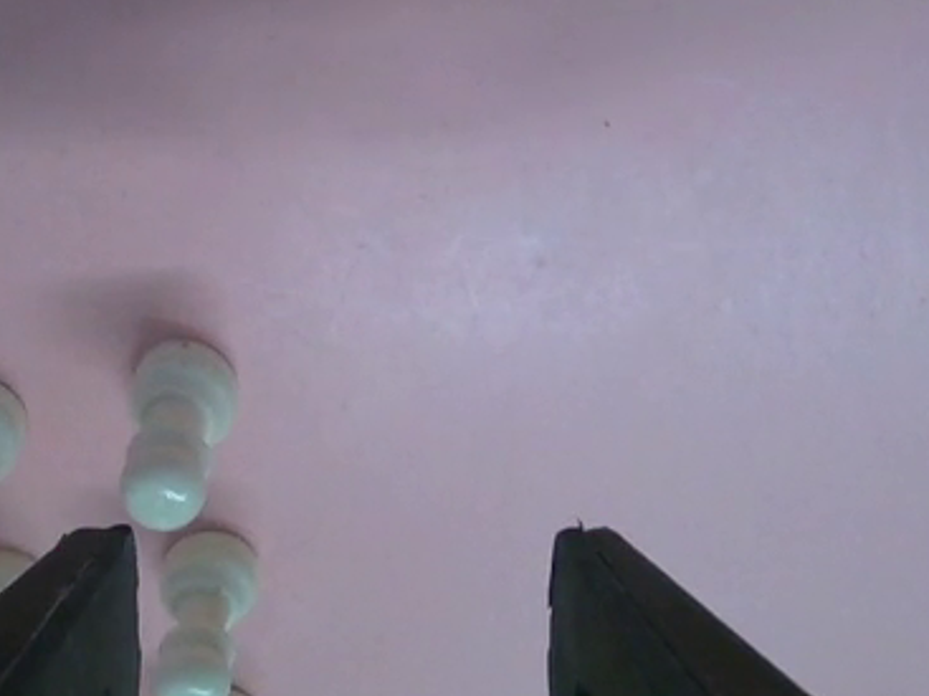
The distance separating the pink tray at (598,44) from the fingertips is 75 mm.
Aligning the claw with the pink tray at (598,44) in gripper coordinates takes 32 mm right and 40 mm up.
